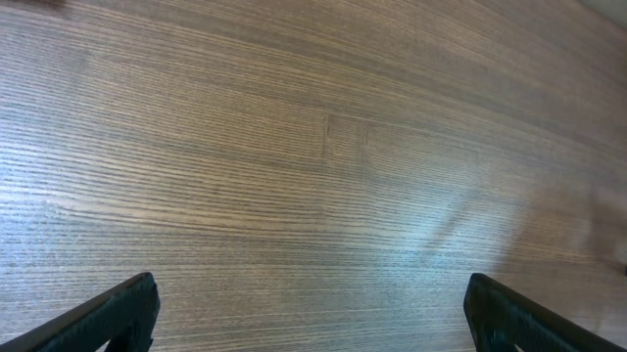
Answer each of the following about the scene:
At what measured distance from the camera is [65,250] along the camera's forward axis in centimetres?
16.9

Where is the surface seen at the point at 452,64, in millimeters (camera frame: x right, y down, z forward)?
(142, -117, 325)

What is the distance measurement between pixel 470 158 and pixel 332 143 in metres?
0.152

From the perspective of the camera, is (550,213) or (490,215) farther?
(550,213)

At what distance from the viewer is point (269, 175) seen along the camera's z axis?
22.4cm

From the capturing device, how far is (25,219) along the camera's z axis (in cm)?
16.5

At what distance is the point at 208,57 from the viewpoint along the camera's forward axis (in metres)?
0.222

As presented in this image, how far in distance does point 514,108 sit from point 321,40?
241 mm

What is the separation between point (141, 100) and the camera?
0.199m

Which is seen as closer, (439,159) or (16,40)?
(16,40)

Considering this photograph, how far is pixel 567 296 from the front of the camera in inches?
13.14

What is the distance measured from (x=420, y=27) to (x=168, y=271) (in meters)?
0.310

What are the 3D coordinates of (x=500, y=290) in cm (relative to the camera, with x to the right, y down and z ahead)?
(4.7, 2.9, 7.9)

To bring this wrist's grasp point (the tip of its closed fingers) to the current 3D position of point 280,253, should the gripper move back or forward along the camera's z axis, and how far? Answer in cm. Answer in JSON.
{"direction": "forward", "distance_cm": 12.2}

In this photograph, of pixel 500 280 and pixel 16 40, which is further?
pixel 500 280

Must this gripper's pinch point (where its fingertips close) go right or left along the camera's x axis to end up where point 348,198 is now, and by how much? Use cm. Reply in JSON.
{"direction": "right", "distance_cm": 2.8}

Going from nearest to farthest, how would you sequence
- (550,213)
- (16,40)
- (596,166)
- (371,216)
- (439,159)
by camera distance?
(16,40) < (371,216) < (439,159) < (550,213) < (596,166)

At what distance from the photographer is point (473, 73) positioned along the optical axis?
0.336 m

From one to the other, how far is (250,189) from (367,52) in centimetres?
16.4

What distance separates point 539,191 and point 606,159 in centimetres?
16.3

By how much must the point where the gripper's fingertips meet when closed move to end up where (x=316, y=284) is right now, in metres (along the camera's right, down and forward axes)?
(0.003, 0.042, 0.128)

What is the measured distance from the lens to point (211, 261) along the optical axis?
0.198 meters

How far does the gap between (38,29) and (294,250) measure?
20.4 centimetres

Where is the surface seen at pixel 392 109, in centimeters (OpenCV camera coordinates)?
(7.0, -6.0, 28.1)

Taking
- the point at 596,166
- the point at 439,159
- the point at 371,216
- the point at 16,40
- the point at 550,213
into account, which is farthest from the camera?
the point at 596,166

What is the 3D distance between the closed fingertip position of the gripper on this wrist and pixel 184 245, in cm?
12.6

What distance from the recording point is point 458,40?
0.336 m
